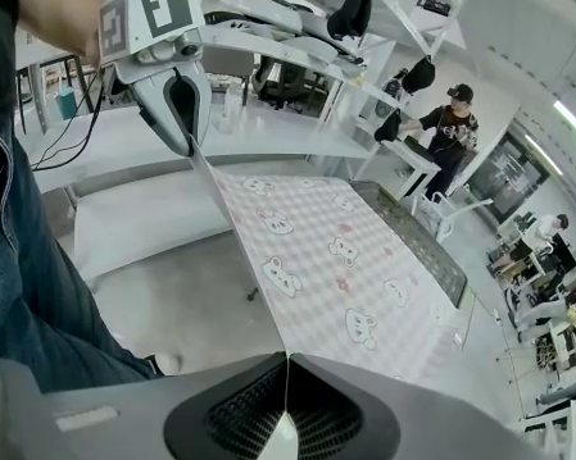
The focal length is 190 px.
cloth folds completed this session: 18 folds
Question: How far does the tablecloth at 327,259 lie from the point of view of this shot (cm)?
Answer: Approx. 44.2 cm.

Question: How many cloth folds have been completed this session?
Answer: 18 folds have been completed this session.

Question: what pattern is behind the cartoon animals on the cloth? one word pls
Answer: Checkered

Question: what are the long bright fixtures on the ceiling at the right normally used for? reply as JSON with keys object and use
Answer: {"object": "ceiling light", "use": "lighting the room"}

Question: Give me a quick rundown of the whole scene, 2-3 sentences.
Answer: A light cloth with cartoon animals is stretched out between a gripper in the foreground and another hand-held gripper at the upper left. Someone in jeans stands at the left edge, next to white tables. Behind them is a bright workspace with other people, desks and equipment.

